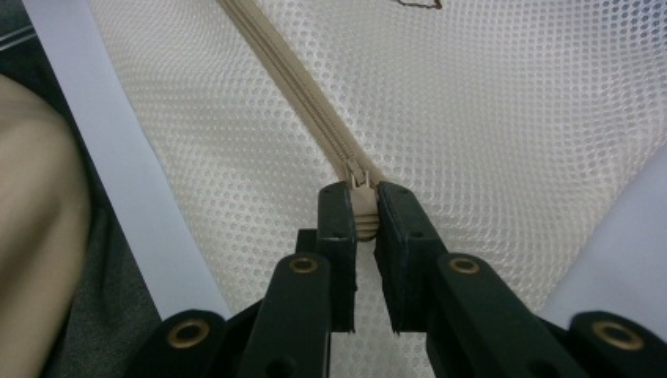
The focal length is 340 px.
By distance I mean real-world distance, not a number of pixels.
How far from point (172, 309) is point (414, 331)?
8.7 cm

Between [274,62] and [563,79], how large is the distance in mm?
140

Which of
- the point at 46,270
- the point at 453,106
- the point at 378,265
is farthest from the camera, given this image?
the point at 46,270

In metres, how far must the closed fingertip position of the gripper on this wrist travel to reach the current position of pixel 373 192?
0.01

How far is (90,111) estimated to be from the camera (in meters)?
0.16

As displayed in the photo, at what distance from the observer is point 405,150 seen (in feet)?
0.39

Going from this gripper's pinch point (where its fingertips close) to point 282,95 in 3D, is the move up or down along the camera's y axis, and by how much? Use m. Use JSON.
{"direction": "up", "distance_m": 0.041}

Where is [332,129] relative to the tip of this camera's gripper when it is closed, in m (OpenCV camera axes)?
(-0.009, -0.026, 0.000)

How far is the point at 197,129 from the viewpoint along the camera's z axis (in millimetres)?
144

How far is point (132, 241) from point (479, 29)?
19.0 centimetres

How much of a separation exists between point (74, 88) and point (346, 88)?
0.14 metres

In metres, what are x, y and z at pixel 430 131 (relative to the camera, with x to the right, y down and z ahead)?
(0.040, -0.023, 0.140)

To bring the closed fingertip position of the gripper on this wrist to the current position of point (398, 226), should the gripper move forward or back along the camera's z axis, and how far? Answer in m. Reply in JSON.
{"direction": "back", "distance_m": 0.033}

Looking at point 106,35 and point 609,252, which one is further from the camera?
point 106,35

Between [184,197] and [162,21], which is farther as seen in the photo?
[162,21]

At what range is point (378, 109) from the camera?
0.14m

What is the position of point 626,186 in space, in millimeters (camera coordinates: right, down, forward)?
(127, -1, 147)

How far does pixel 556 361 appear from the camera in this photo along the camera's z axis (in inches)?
1.84

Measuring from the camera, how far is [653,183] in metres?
0.15

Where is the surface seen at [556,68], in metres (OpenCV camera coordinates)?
(0.110, -0.059, 0.168)

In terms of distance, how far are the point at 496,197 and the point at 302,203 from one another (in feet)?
0.25

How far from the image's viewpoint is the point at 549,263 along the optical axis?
115mm

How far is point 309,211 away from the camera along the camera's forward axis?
111 mm

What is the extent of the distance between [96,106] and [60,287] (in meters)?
0.11

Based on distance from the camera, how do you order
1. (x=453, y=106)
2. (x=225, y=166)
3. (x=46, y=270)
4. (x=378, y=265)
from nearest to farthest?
(x=378, y=265)
(x=225, y=166)
(x=453, y=106)
(x=46, y=270)

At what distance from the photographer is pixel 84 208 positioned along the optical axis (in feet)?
0.72

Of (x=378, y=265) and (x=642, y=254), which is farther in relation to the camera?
(x=642, y=254)
